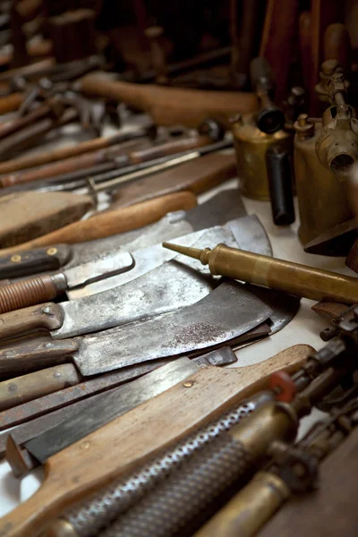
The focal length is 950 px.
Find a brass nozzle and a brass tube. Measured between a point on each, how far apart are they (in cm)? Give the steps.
Brass nozzle: at (191, 251), depth ≈ 126.3 cm
Brass tube: at (248, 508), depth ≈ 91.4 cm
Gap in the image plane ≈ 25.9 cm
Depth gap = 126.3 - 91.4 = 34.9 cm
Distance = √(gap in the image plane² + depth gap²) = √(25.9² + 34.9²) = 43.5 cm
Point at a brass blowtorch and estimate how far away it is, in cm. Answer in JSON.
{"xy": [263, 132], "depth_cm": 141.4}
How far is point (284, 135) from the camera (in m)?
1.414
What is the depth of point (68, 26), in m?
2.077
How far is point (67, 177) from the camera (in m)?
1.589
